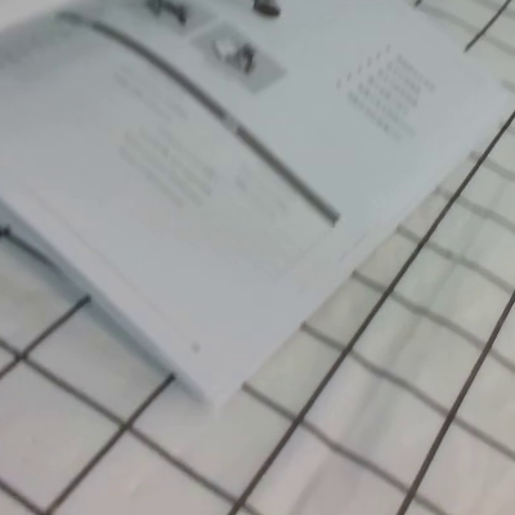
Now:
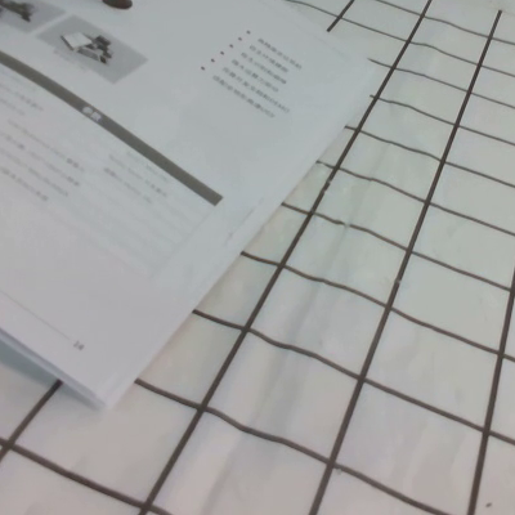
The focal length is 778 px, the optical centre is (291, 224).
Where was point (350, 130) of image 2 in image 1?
[473, 160]
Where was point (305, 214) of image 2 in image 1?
[417, 243]
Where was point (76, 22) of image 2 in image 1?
[226, 29]
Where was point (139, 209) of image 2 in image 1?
[263, 220]
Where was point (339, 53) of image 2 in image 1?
[474, 77]
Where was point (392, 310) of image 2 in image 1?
[489, 353]
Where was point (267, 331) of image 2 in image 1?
[366, 355]
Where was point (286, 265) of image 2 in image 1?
[392, 293]
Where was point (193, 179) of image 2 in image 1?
[316, 196]
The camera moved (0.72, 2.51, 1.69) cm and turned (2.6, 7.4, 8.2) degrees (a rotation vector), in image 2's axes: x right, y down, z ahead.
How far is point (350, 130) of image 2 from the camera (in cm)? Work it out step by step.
Same point in image 1: (473, 160)
Lens distortion: small
Corrected for the turn = (473, 160) rotated by (-2.6, -7.4, -8.2) degrees = (361, 179)
Shift in y = 179 - 130 = 49 px
Pixels from centre = 179 - 224 = -45 px
Depth = (focal length * move down - pixels from centre * move ahead) / shift = (778 * 2.51 - (-45) * 1.69) / 49 = (1952.78 - (-76.05)) / 49 = 2028.83 / 49 = 41.4 cm
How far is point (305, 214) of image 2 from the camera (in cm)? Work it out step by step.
Same point in image 1: (417, 243)
Lens distortion: small
Corrected for the turn = (417, 243) rotated by (-2.6, -7.4, -8.2) degrees = (320, 267)
Shift in y = 267 - 214 = 53 px
Pixels from centre = 267 - 224 = 43 px
Depth = (focal length * move down - pixels from centre * move ahead) / shift = (778 * 2.51 - 43 * 1.69) / 53 = (1952.78 - 72.67) / 53 = 1880.11 / 53 = 35.5 cm
